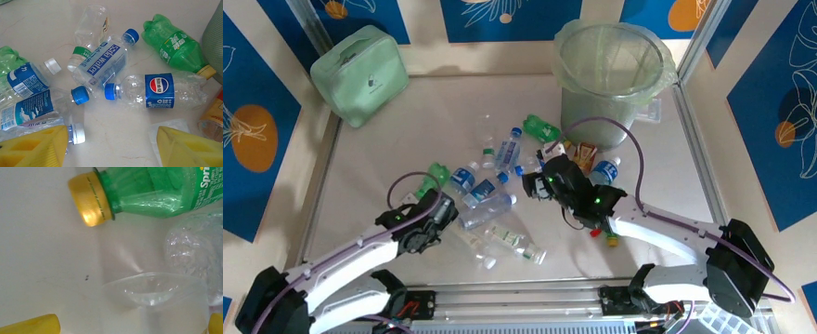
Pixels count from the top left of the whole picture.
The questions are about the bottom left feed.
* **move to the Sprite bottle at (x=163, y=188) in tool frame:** 1.6 centimeters to the right, 7.0 centimeters up and 2.9 centimeters forward
